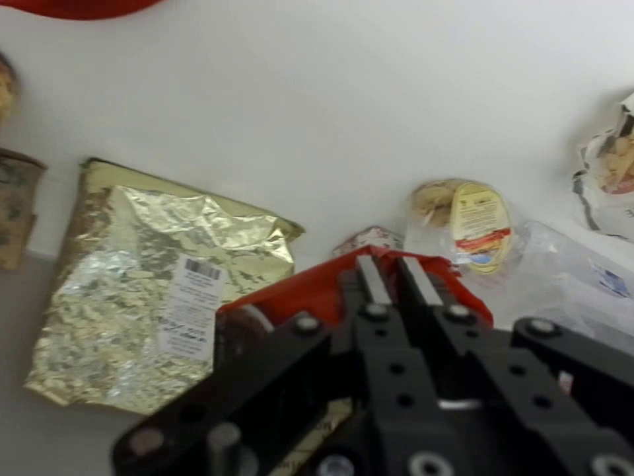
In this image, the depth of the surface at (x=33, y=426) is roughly 42.6 cm.
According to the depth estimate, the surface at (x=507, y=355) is 10.5 cm from the camera.
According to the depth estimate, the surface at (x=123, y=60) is 42.3 cm from the camera.
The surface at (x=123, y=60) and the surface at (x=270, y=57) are 13.0 cm apart.
